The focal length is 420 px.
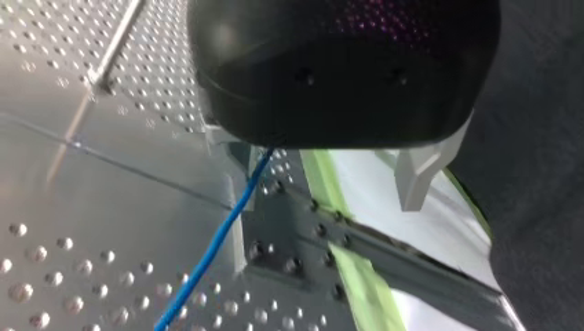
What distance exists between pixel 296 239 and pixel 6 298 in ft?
0.629

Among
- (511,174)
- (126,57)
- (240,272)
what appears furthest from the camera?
(511,174)

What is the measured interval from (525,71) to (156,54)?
67.2 cm

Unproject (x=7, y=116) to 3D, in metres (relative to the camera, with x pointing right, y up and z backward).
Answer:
(-0.156, 0.033, -0.226)

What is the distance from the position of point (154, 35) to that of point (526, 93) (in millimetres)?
659

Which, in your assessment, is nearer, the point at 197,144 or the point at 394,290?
the point at 197,144

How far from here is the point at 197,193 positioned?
284 mm

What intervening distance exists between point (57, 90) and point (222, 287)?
0.163 m

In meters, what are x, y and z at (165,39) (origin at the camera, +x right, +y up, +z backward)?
(-0.130, 0.139, -0.418)

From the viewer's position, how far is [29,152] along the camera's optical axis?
21.9cm

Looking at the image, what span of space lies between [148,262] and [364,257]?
20.6cm

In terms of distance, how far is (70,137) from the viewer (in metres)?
0.246

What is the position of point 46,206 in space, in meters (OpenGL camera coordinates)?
(-0.122, -0.013, -0.204)

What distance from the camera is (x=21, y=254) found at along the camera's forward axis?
180 mm

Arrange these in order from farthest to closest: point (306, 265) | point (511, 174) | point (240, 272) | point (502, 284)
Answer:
point (511, 174), point (502, 284), point (306, 265), point (240, 272)

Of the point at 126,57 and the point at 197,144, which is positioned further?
the point at 126,57

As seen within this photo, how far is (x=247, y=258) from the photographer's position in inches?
10.33

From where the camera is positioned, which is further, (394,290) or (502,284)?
(502,284)

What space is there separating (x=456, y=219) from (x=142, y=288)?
1.838 feet

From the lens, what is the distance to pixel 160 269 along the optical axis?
0.221 meters

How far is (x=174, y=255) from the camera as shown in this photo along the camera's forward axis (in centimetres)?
23.3

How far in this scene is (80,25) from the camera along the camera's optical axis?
1.102 ft

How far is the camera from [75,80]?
0.930 ft
